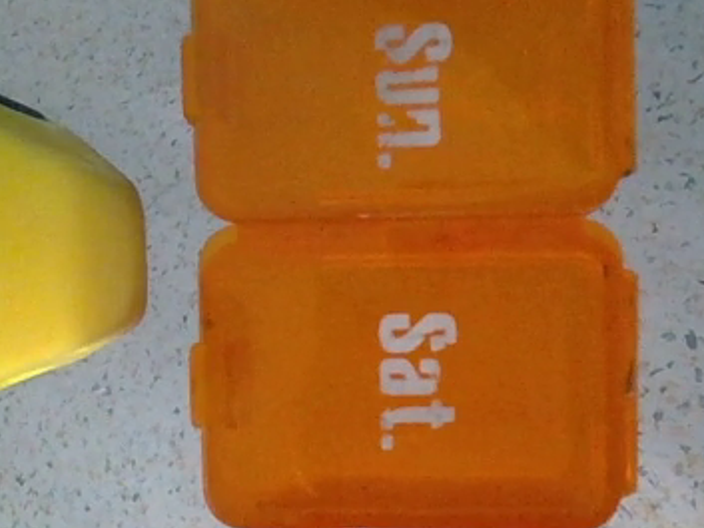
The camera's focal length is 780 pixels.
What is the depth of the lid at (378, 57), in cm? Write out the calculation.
True size ~ 4.0 cm
Endpoints: (183, 62), (634, 51)
Apparent size = sqrt((634 - 183)**2 + (62 - 51)**2) = 451 px
Distance = focal length * true size / apparent size = 780 * 4.0 / 451 = 6.9 cm
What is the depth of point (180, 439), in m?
0.28
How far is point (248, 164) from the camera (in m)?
0.07
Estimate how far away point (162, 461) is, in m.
0.28
